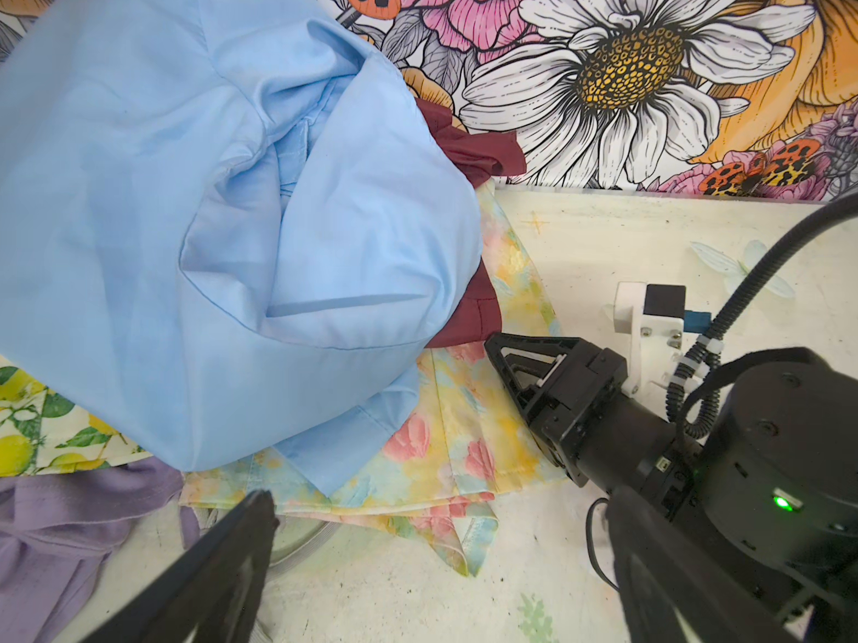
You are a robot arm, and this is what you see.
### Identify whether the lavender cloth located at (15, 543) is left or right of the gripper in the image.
Left

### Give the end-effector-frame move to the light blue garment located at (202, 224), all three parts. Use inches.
Left 4.6 inches, up 1.5 inches, forward 4.7 inches

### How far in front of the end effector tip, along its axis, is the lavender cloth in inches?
Approx. 2.7 inches

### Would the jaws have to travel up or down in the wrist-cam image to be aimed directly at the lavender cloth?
Down

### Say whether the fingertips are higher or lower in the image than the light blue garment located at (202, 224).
Lower

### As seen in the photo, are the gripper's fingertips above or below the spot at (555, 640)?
Above

